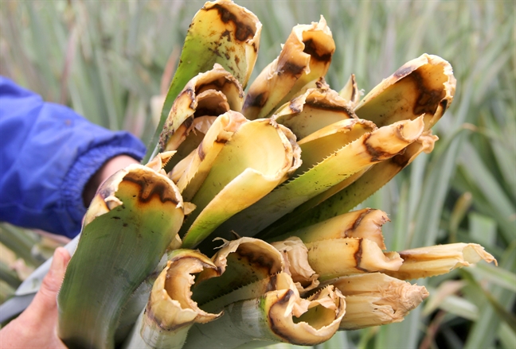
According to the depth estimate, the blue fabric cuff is 65 cm from the camera.
